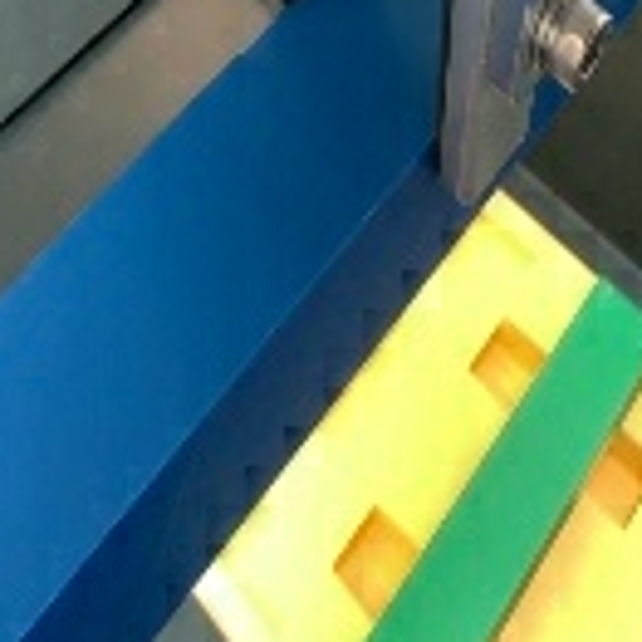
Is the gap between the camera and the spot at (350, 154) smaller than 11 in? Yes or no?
yes
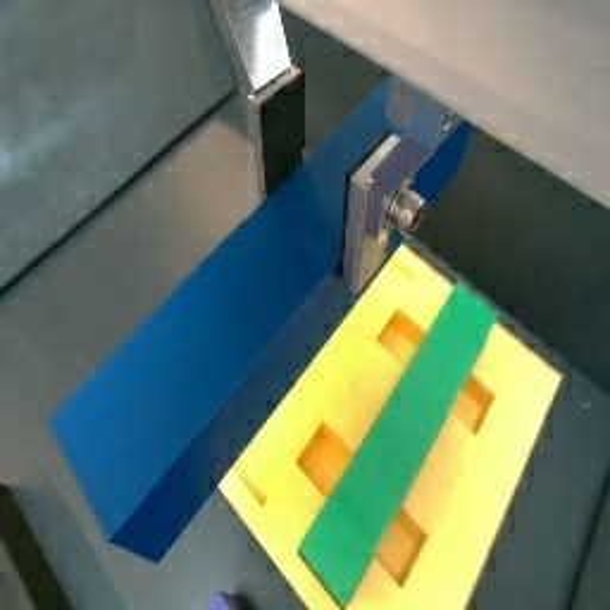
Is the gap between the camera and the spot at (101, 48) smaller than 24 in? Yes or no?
yes
